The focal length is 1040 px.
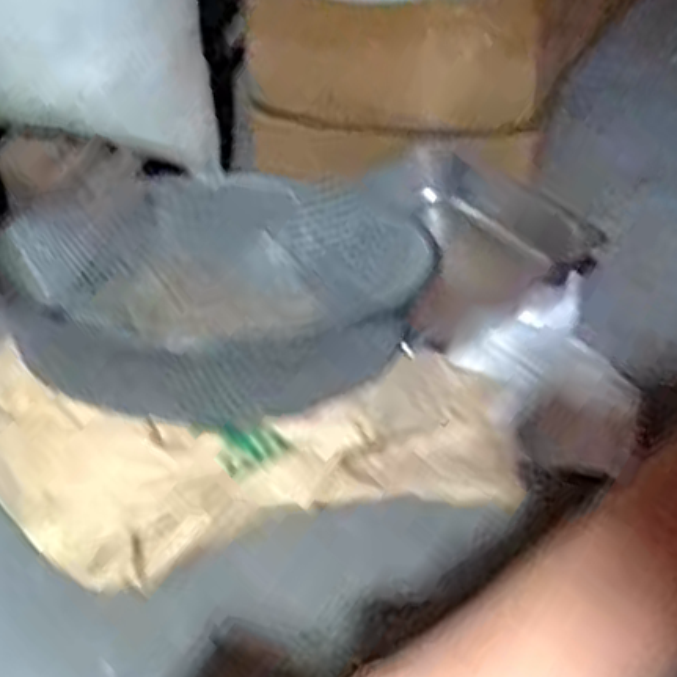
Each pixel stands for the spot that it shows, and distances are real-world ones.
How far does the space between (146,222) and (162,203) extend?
35 millimetres

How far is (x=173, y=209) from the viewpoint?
1.33 m

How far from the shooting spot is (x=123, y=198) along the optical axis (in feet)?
4.30

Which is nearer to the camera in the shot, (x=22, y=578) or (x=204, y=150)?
(x=22, y=578)

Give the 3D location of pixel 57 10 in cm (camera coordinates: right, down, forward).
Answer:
(-32.0, -37.3, 115.2)

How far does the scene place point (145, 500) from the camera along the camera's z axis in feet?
2.95

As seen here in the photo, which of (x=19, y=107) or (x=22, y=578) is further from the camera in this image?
(x=19, y=107)

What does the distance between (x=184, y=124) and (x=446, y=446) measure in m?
0.55

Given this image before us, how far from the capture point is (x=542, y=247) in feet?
3.95

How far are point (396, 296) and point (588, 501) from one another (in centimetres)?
29.3

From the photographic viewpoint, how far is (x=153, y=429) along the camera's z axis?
0.89 meters

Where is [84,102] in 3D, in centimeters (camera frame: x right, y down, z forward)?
(-30.7, -28.4, 123.0)

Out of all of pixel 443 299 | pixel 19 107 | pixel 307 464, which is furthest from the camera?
pixel 19 107

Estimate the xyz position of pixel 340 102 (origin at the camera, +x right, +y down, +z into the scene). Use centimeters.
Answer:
(0.2, -29.9, 130.6)

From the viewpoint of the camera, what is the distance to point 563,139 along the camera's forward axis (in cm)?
121.3

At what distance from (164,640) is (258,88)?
2.382 feet

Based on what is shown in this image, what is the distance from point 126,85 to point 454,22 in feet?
1.29

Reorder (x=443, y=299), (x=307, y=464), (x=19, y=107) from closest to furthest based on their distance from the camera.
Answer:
1. (x=307, y=464)
2. (x=443, y=299)
3. (x=19, y=107)

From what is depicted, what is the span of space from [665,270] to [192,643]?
0.73 meters

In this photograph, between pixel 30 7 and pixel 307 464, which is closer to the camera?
pixel 307 464

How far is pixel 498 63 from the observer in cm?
116.2

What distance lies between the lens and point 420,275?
1024mm

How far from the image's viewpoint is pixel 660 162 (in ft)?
3.70
